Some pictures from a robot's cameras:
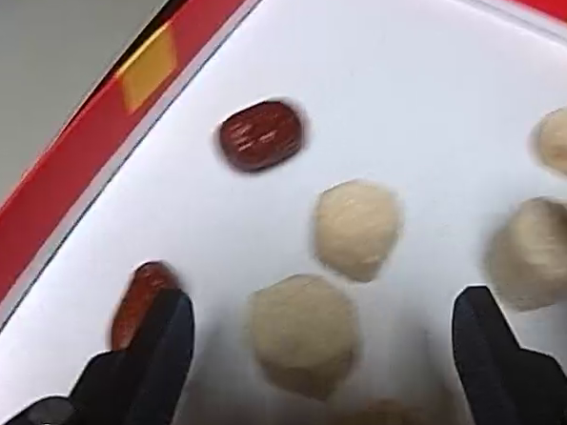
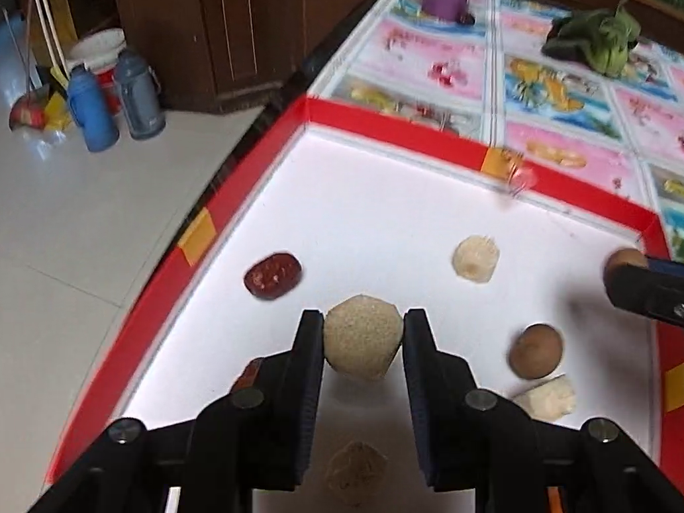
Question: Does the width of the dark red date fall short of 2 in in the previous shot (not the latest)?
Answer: Yes

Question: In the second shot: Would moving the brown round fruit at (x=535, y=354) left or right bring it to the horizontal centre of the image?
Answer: left

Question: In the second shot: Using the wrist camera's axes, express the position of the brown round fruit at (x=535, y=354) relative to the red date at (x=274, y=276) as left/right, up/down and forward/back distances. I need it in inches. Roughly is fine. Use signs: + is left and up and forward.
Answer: (-5, -1, -1)

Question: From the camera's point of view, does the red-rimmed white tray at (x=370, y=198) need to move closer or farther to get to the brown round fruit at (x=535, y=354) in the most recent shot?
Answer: closer

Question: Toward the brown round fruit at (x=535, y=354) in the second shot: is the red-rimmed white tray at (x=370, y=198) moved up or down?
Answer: down

